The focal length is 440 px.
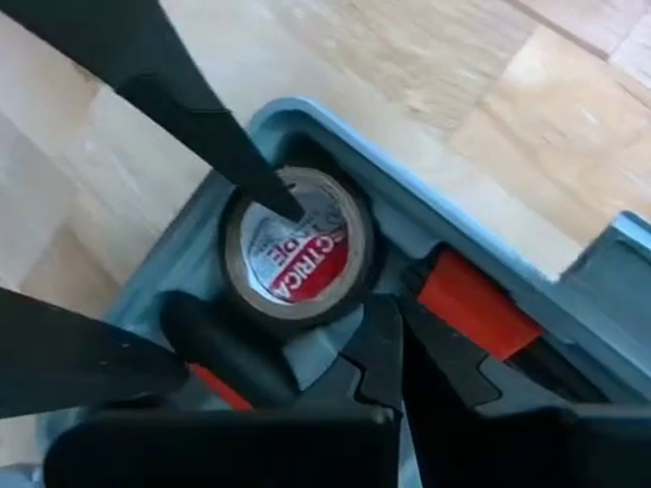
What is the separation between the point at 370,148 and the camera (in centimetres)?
11.5

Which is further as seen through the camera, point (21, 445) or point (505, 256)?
point (21, 445)

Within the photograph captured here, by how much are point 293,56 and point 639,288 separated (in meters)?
0.118

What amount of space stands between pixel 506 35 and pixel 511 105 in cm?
2.1

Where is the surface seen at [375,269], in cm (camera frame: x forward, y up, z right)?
(11.9, -0.7, 1.4)

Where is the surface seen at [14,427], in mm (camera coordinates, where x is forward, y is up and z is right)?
(165, -66, -111)

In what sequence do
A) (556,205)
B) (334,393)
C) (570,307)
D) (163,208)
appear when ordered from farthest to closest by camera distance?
(163,208) > (556,205) > (570,307) > (334,393)

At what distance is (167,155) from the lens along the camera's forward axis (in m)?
0.154

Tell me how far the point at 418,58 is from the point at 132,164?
4.05 inches

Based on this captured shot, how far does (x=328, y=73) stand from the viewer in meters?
0.139

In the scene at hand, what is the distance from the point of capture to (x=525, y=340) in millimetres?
103

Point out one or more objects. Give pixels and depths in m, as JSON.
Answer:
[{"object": "tape roll", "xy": [297, 251], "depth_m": 0.124}]

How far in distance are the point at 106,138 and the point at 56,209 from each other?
0.105 feet

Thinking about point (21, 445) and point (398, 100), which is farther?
point (21, 445)

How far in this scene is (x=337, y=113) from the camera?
0.137 metres

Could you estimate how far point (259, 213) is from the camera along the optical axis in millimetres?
126

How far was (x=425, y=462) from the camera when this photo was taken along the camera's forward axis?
7.9 cm

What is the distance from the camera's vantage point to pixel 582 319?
0.092 meters
